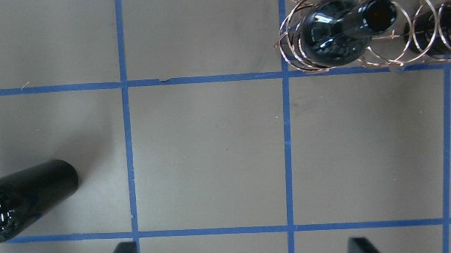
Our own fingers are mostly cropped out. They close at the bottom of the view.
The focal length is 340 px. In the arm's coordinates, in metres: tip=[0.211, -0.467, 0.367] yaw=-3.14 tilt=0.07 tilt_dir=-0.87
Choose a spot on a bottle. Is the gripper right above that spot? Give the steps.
Bottle: at (13, 201)
Where the gripper would land: (234, 148)
Offset right in the image ≈ -0.252 m
Offset up in the image ≈ -0.040 m
Image right, in the arm's axes = (cos(yaw), sin(yaw)) = (cos(-3.14), sin(-3.14)) = (-1.000, -0.002)
Image up, in the arm's axes = (-sin(yaw), cos(yaw)) = (0.002, -1.000)
Move = offset right × image right + offset up × image up = -0.252 × (-1.000, -0.002) + (-0.040) × (0.002, -1.000) = (0.252, 0.041) m
Target = tip + move = (0.211, -0.467) + (0.252, 0.041) = (0.463, -0.426) m
Distance to move = √(0.252² + 0.041²) = 0.255 m
Lined up (within 0.02 m)? 0.255 ≥ 0.02, so no
